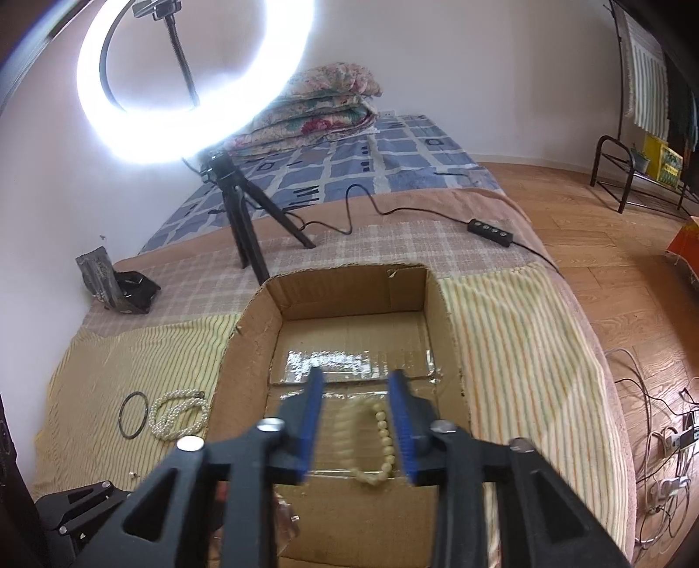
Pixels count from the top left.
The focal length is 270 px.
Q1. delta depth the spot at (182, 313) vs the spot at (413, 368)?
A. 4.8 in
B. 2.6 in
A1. A.

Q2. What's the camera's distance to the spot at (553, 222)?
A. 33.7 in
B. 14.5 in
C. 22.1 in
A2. A.

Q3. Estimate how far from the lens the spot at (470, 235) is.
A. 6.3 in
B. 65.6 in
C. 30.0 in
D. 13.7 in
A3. D.

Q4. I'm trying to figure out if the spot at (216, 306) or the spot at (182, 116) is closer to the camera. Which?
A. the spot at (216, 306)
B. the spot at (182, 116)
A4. B.

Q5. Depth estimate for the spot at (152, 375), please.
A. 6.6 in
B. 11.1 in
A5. B.

